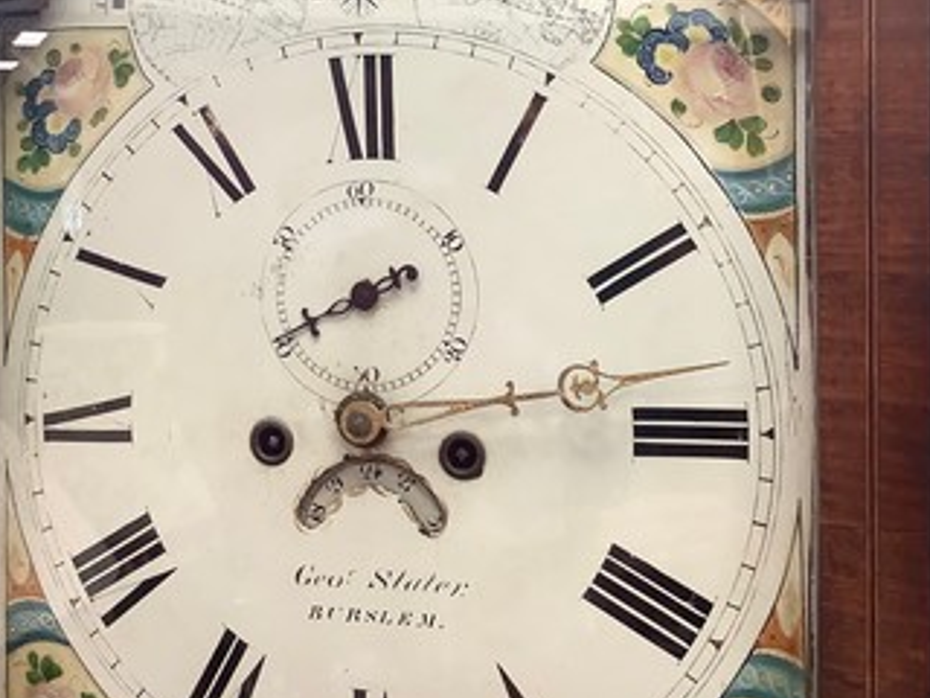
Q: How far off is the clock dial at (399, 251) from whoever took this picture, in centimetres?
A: It's 86.3 centimetres away.
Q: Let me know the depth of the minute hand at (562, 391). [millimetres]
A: 845 millimetres.
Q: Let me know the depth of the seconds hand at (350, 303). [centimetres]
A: 86.9 centimetres, roughly.
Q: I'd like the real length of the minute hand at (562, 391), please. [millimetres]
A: 130 millimetres or so.
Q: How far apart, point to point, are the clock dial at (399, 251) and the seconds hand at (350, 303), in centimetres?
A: Close to 2.9 centimetres.
